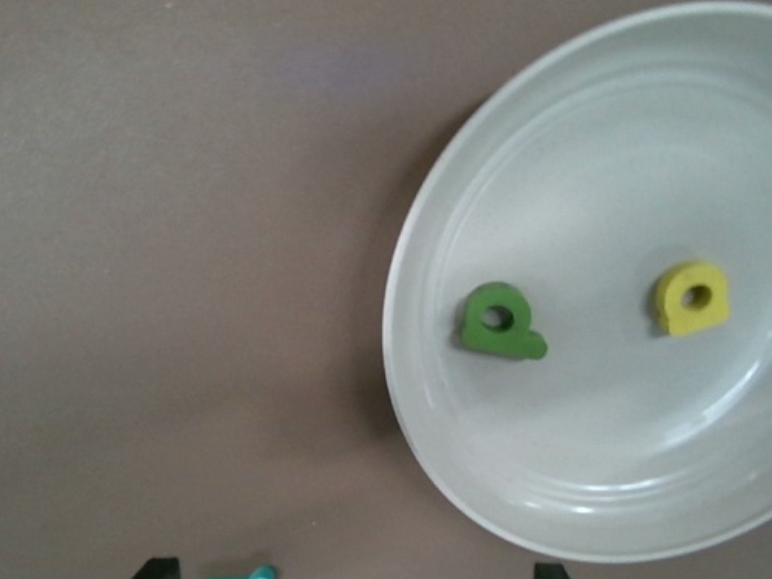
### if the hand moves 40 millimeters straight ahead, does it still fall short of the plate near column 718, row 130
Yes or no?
Yes.

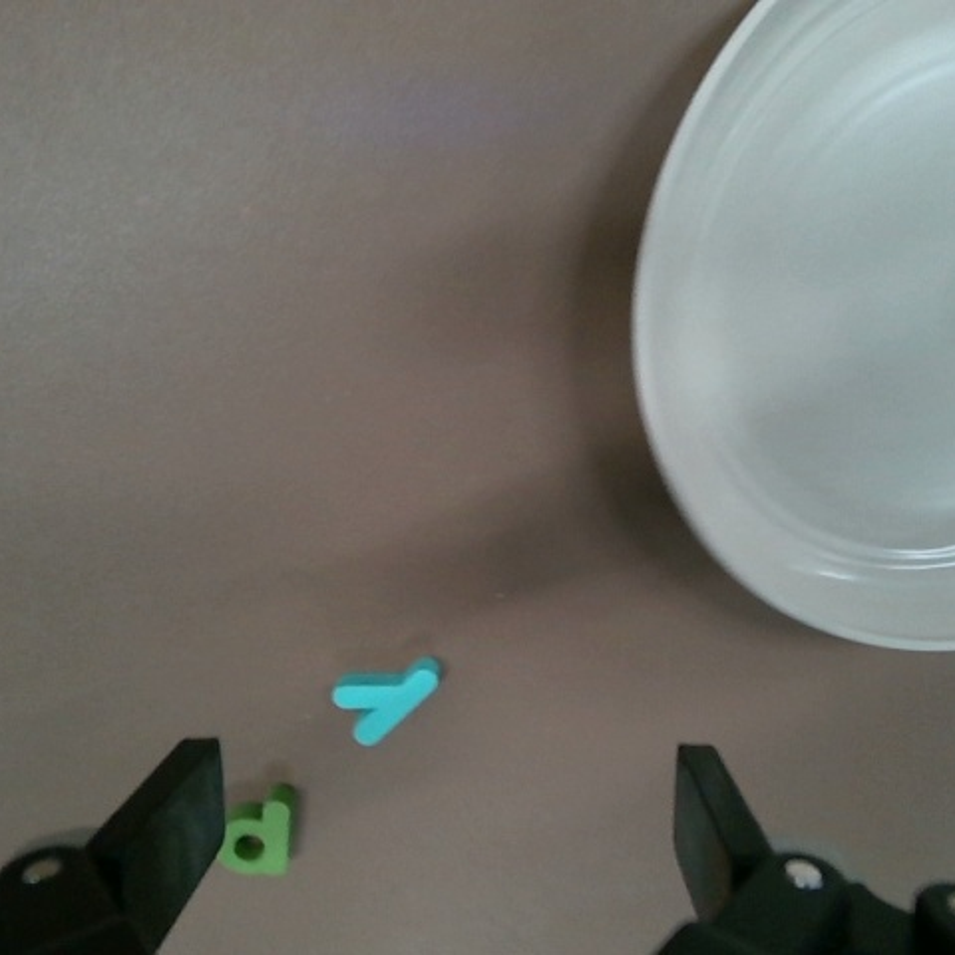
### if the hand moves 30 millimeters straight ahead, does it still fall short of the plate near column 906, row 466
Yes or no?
Yes.

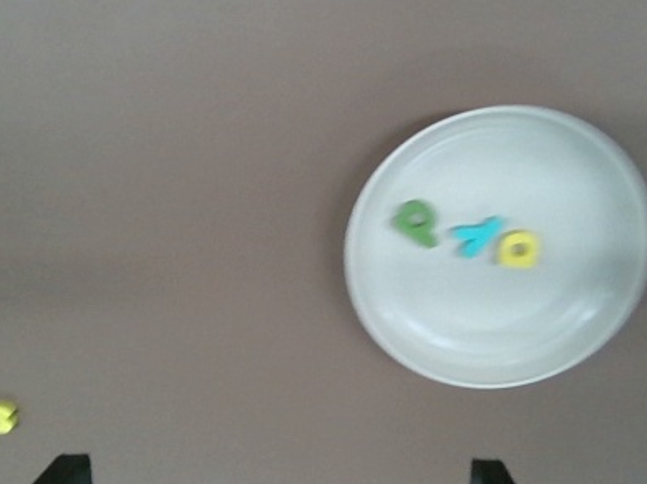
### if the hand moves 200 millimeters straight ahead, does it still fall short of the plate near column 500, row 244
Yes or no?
Yes.

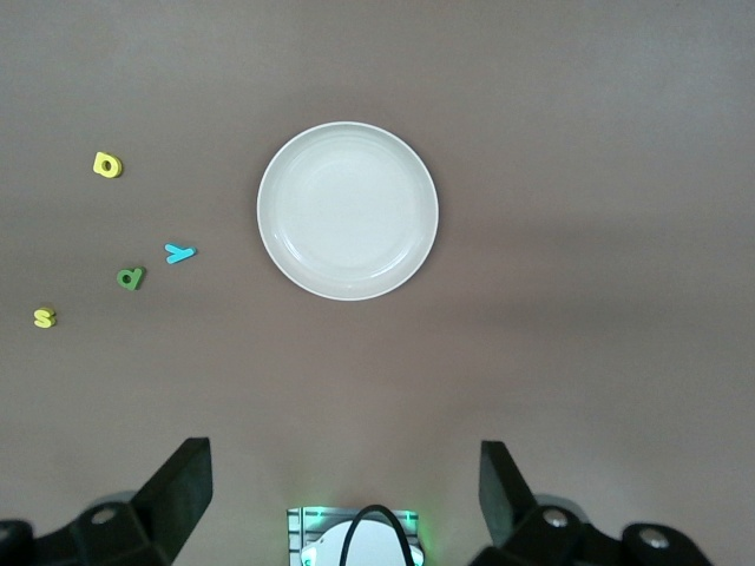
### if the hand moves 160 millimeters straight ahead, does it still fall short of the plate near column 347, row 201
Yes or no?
Yes.

